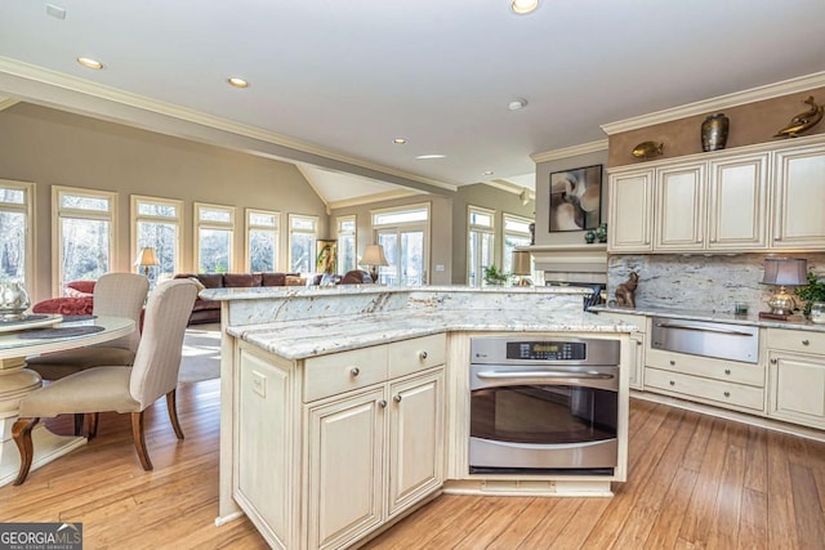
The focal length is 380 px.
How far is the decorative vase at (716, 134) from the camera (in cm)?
320.1
